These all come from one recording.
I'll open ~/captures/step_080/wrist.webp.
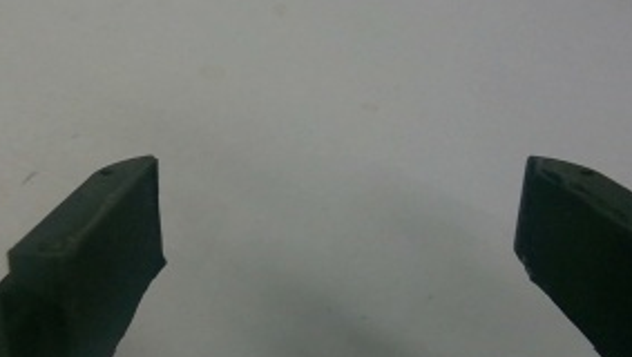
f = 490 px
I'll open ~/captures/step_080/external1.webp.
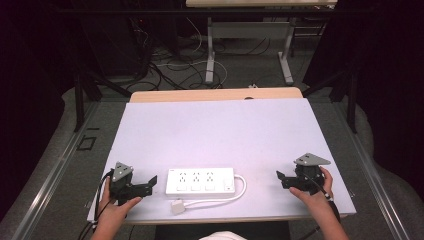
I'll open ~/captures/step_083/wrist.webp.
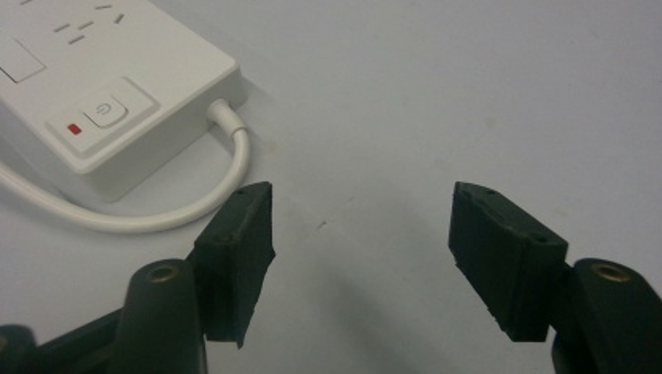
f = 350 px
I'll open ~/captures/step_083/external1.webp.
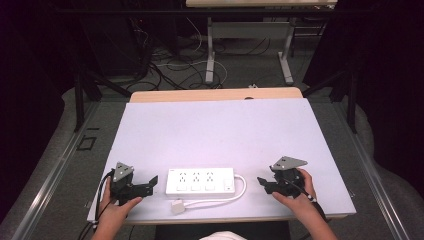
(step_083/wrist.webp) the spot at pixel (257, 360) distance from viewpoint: 4.9 inches
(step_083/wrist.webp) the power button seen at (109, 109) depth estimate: 5.7 inches
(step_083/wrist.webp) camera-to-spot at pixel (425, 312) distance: 5.4 inches
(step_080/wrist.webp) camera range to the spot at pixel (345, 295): 5.5 inches
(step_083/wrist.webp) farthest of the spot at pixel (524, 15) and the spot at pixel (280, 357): the spot at pixel (524, 15)
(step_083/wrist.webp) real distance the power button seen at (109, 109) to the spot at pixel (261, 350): 4.6 inches
